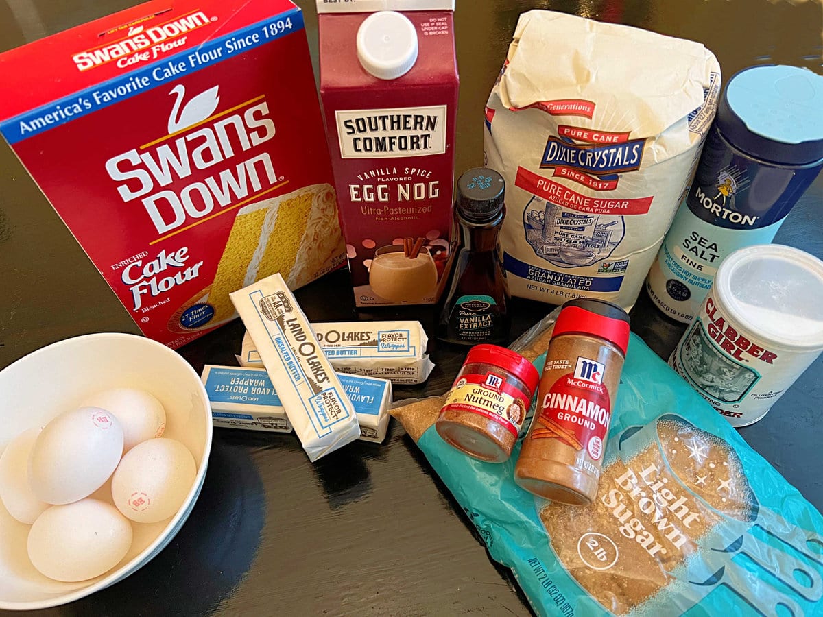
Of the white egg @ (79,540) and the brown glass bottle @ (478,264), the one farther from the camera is the brown glass bottle.
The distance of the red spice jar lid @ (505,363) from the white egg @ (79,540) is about 9.9 in.
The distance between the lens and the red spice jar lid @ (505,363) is 20.1 in.
